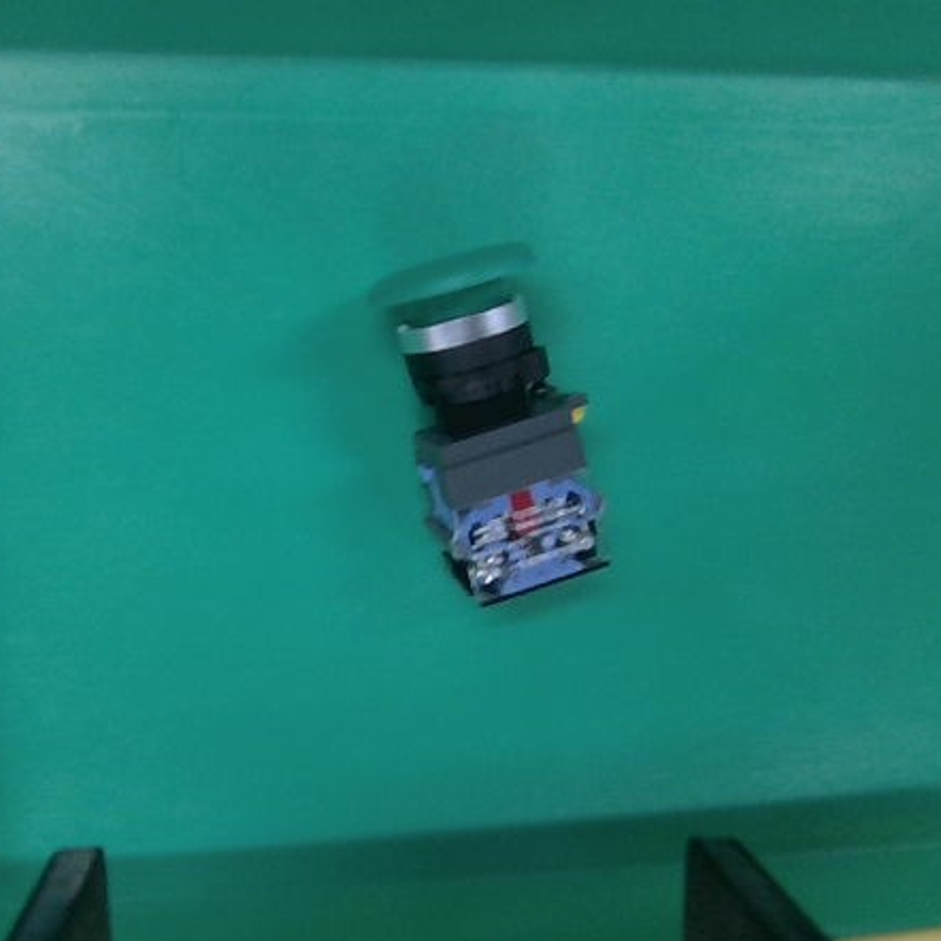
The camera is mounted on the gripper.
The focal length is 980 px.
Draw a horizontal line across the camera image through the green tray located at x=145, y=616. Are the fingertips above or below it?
below
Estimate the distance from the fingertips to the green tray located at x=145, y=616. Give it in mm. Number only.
107
